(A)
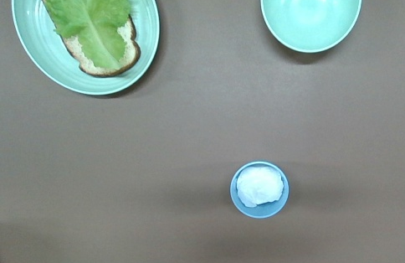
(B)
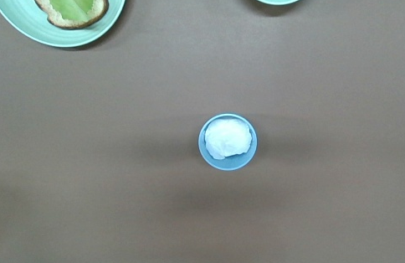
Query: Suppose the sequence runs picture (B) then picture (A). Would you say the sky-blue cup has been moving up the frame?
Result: No
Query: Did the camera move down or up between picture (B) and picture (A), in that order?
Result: Up
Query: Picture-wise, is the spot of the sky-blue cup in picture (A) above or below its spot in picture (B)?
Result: Below
